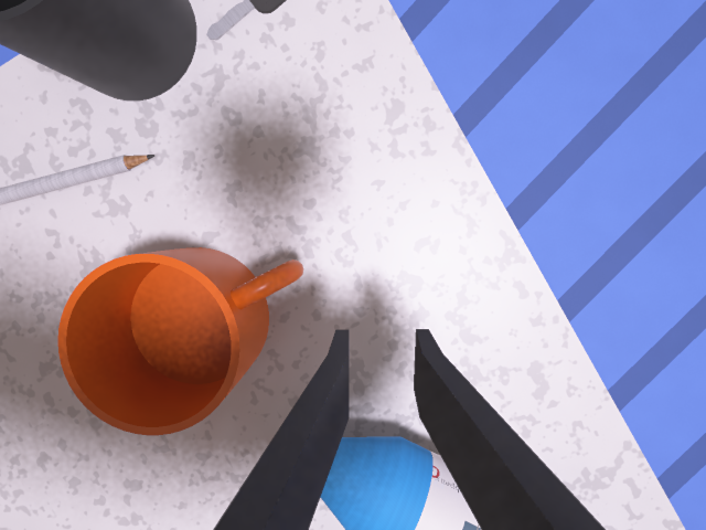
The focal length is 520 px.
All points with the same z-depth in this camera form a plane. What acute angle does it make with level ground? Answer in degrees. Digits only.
5
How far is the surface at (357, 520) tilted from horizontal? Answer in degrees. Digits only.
31
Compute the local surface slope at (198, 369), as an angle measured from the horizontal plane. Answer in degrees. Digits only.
0
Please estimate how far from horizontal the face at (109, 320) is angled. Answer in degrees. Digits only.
90
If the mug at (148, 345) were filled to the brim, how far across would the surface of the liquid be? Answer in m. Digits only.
0.072
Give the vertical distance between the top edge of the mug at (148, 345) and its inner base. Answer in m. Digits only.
0.059
